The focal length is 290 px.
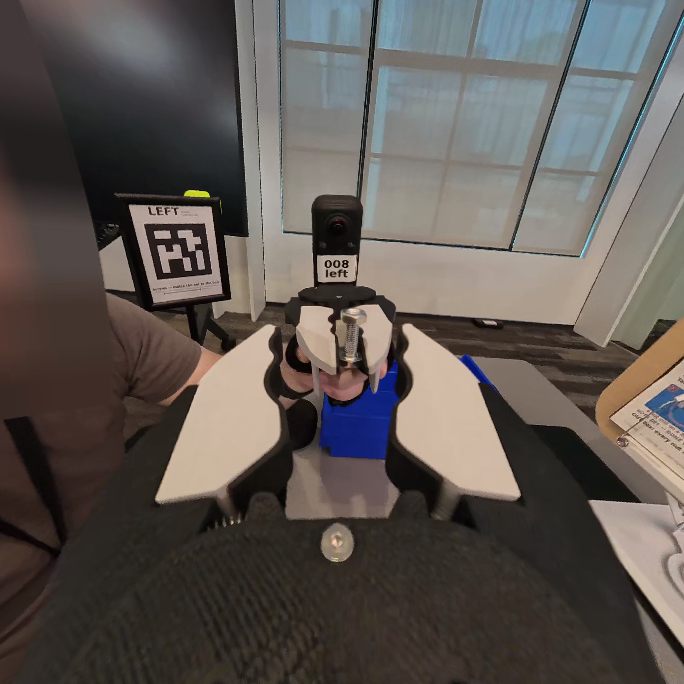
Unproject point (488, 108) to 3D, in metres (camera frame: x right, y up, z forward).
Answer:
(1.218, 1.935, 2.378)

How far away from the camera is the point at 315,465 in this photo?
45.4 cm

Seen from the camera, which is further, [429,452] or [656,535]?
[656,535]

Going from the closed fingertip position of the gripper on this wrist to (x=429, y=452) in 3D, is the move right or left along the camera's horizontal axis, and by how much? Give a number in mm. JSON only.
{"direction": "right", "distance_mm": 23}

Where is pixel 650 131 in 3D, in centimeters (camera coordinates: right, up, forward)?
(253.5, 172.7, 236.0)

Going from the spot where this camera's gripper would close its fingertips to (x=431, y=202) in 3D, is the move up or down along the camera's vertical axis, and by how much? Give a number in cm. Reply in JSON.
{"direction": "up", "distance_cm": 130.4}

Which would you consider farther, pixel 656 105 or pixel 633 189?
pixel 633 189

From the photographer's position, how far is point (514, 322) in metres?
3.186

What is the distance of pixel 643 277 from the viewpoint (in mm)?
2676

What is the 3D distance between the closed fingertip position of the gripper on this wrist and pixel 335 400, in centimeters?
15.3

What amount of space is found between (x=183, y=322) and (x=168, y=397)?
7.870 ft

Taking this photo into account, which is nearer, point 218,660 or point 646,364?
point 218,660

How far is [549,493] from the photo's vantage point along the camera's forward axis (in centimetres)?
6.1

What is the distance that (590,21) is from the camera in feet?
7.005

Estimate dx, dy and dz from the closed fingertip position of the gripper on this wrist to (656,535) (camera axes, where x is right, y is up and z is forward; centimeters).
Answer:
(42.3, -26.6, 23.9)

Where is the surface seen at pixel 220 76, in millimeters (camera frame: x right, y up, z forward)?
(-469, 1025, 1107)

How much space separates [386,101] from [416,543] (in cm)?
309.1

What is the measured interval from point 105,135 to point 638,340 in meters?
4.268

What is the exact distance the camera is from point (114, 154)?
122.2cm

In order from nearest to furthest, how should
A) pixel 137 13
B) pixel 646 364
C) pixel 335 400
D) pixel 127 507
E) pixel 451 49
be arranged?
pixel 127 507, pixel 335 400, pixel 646 364, pixel 137 13, pixel 451 49

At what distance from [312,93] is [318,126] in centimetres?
22.3

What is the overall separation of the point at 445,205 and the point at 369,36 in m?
1.396

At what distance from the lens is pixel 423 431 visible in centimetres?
7.6

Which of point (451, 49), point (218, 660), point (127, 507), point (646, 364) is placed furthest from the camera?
point (451, 49)

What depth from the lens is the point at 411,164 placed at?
2.564 meters

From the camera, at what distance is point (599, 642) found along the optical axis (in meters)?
0.043

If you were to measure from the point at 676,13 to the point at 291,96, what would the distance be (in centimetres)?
290.1
